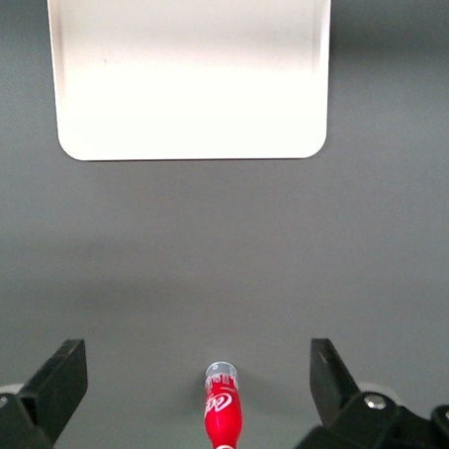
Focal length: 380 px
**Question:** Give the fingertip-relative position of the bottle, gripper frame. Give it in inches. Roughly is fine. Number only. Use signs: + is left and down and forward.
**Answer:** (-1, +10, +13)

